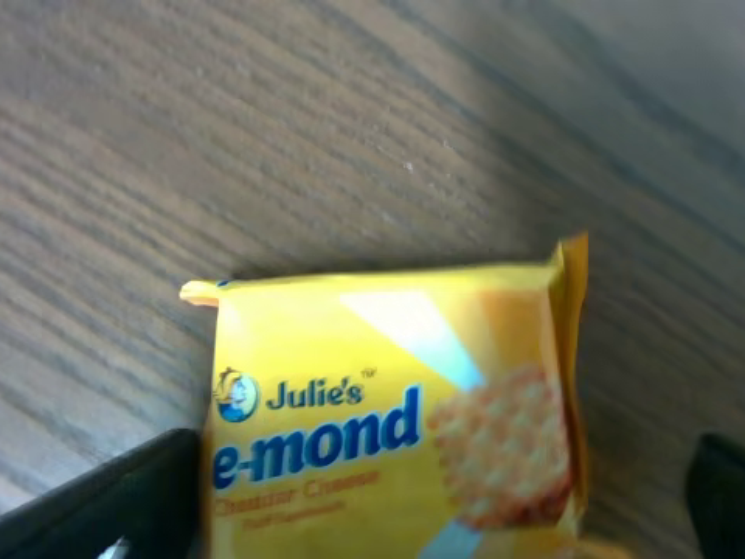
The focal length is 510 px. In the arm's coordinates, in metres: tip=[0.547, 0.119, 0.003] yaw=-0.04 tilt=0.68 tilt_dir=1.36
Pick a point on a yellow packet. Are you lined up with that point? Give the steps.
Yellow packet: at (396, 449)
Spot straight below the gripper: (438, 459)
Error right in the image ≈ -0.009 m
Error up in the image ≈ 0.003 m
Image right, in the arm's axes = (cos(yaw), sin(yaw)) = (cos(-0.04), sin(-0.04)) = (0.999, -0.040)
Image up, in the arm's axes = (-sin(yaw), cos(yaw)) = (0.040, 0.999)
Move = error right · image right + error up · image up = -0.009 · (0.999, -0.040) + 0.003 · (0.040, 0.999) = (-0.009, 0.003) m
Goal = tip + move = (0.547, 0.119) + (-0.009, 0.003) = (0.538, 0.122) m
Length of the move = √((-0.009)² + 0.003²) = 0.009 m
Lined up (within 0.02 m)? 0.009 < 0.02, so yes
